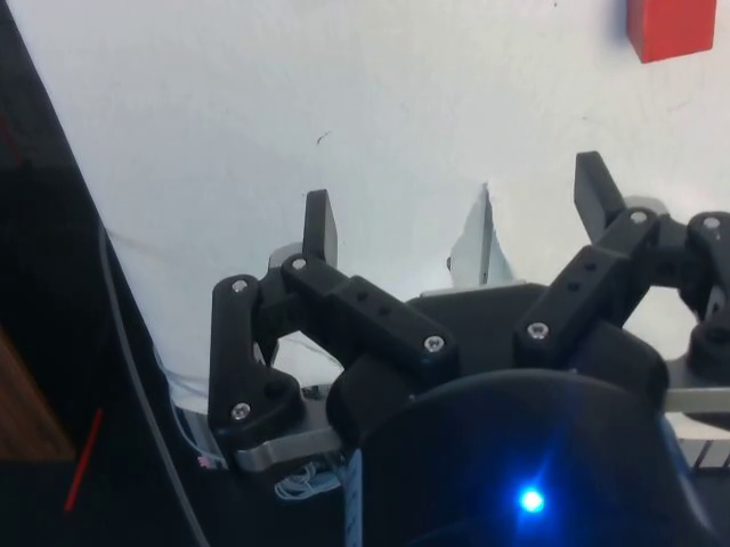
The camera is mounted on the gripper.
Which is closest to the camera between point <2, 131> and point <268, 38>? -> point <268, 38>
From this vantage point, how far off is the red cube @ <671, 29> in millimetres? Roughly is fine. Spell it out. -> four hundred eighty-two millimetres
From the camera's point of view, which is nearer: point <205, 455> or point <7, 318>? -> point <205, 455>
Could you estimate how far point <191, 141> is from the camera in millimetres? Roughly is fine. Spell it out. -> six hundred twenty millimetres
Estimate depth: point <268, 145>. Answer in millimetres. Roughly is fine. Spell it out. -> six hundred twenty millimetres
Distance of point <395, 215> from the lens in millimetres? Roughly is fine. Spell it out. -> six hundred seventy-one millimetres
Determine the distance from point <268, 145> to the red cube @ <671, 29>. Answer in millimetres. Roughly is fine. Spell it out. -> three hundred thirty-two millimetres
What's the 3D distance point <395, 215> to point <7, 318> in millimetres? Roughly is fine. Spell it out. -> nine hundred one millimetres
